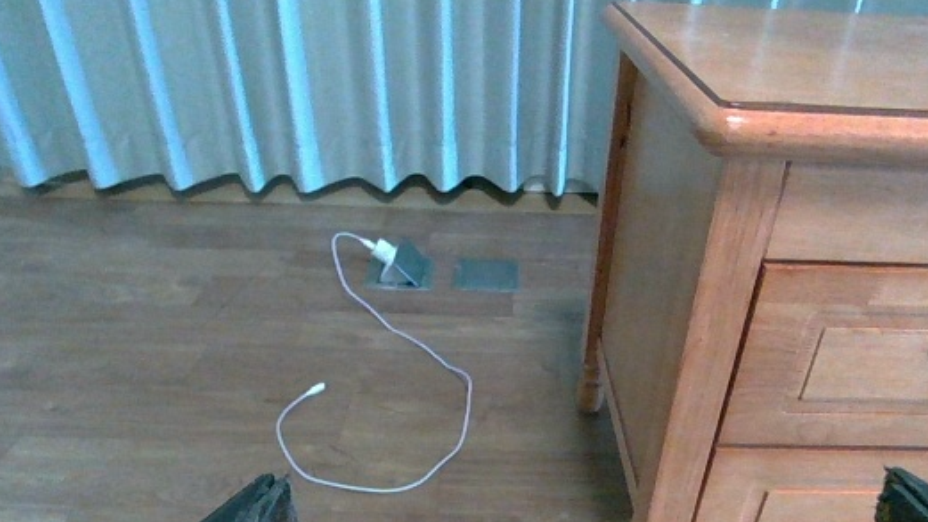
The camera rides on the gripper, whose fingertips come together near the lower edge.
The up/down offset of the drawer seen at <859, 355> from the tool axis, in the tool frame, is 0.16 meters down.
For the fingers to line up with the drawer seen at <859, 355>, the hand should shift 0.23 meters right.
